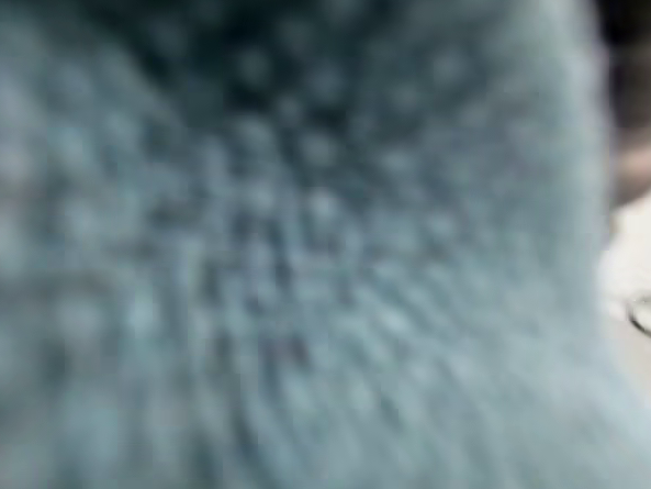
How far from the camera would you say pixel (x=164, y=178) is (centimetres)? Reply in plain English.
Close to 4.7 centimetres.
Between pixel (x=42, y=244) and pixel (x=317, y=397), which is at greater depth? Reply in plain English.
Pixel (x=42, y=244) is the farther one.
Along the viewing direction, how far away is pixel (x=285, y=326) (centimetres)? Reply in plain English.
Estimated at 4.9 centimetres.
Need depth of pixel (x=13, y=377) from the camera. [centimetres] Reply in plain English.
Roughly 6.3 centimetres.
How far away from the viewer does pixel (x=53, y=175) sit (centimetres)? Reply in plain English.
6.2 centimetres from the camera.
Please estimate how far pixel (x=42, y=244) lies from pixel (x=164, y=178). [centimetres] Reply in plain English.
roughly 4.5 centimetres
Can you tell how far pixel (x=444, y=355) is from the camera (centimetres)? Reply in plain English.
It's 9.3 centimetres away.
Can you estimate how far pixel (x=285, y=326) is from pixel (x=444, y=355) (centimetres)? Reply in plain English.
That's roughly 6.1 centimetres.
